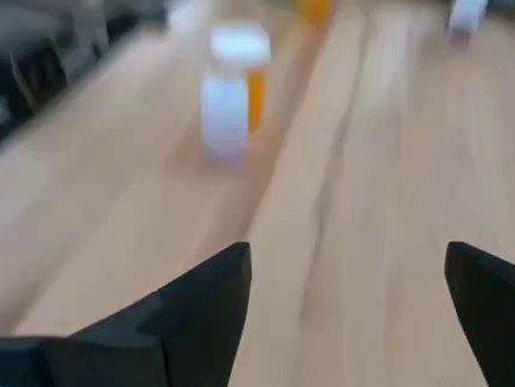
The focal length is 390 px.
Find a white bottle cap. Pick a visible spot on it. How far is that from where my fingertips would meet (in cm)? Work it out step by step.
Where the fingertips would meet: pixel (348, 255), depth ≈ 10.9 cm
White bottle cap: pixel (239, 38), depth ≈ 28.5 cm
Forward = object depth - fingertip depth = 28.5 - 10.9 = 17.6 cm
Right of the fingertips ≈ -6.2 cm
Down from the fingertips ≈ -12.9 cm
Distance = √(forward² + right² + down²) = √(17.6² + (-6.2)² + (-12.9)²) = 22.7 cm
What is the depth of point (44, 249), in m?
0.22
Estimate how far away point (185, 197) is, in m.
0.27
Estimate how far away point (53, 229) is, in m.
0.23
